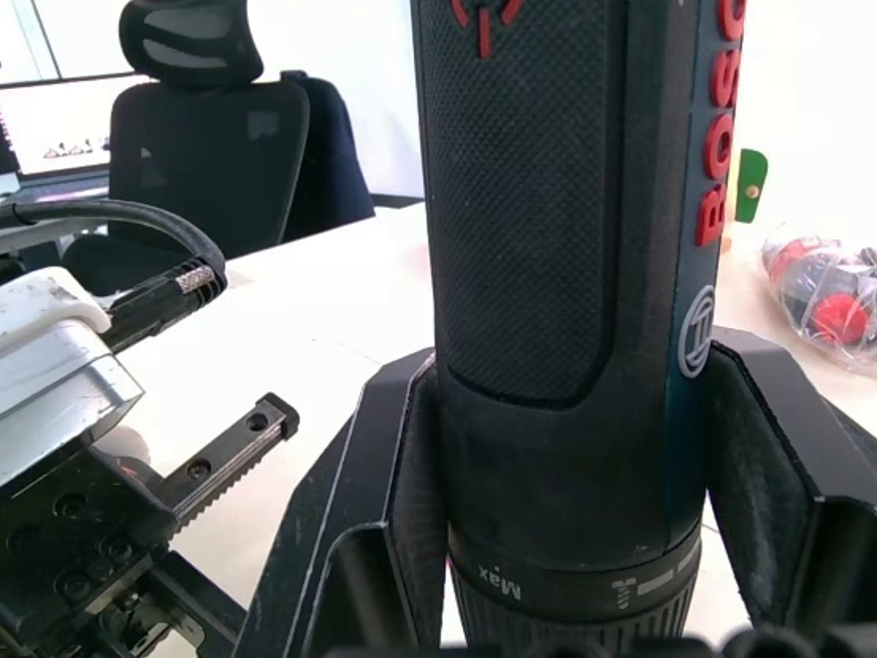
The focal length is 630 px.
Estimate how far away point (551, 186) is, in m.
0.063
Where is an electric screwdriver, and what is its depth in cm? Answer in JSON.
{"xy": [576, 80], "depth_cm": 5.9}
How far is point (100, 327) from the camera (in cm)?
13.2
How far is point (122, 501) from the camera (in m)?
0.134
